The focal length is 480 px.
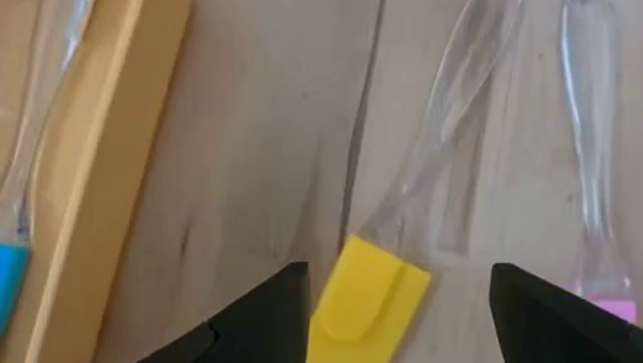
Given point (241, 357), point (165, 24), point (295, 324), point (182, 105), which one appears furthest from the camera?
point (182, 105)

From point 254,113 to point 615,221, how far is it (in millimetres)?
135

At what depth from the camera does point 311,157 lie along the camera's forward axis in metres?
0.171

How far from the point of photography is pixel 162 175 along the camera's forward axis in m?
0.175

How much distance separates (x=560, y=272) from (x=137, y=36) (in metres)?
0.155

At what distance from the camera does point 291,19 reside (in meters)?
0.178

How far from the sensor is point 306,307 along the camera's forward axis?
0.097m

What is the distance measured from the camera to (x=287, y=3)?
0.179m

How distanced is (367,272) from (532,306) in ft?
0.266

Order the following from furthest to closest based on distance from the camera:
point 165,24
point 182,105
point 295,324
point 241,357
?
point 182,105 > point 165,24 > point 295,324 > point 241,357

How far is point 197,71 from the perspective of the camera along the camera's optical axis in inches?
7.01

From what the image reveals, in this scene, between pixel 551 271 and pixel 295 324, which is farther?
pixel 551 271

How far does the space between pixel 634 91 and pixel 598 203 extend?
1.72 inches

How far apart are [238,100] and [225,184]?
3.1 cm

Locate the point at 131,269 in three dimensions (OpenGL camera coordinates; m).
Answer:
(-0.067, -0.031, -0.172)

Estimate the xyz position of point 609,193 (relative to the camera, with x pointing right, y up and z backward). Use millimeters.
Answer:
(104, -4, -162)

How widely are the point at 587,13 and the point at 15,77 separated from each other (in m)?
0.209

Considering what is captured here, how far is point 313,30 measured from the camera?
177 millimetres

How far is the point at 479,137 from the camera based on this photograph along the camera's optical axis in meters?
0.168

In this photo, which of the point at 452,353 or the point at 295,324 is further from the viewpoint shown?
the point at 452,353

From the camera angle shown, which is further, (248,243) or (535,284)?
(248,243)

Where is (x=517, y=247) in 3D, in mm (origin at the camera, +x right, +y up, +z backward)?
(69, -23, -163)

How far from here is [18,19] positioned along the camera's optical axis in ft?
0.594
